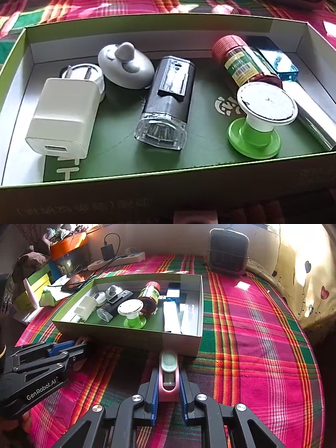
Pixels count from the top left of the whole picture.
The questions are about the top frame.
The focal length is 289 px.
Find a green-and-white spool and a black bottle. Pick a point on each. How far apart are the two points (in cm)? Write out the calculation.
Green-and-white spool: at (261, 120), depth ~ 14.2 cm
Black bottle: at (168, 101), depth ~ 15.5 cm
Gap in the image plane ~ 4.9 cm
Depth gap = 15.5 - 14.2 = 1.3 cm
Distance = sqrt(gap in the image plane**2 + depth gap**2) = sqrt(4.9**2 + 1.3**2) = 5.1 cm
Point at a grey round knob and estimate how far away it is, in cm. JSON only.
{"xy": [125, 64], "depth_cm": 17.9}
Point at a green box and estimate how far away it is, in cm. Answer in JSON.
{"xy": [146, 204], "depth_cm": 12.3}
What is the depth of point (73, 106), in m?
0.142
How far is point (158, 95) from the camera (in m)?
0.159
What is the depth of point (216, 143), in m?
0.170
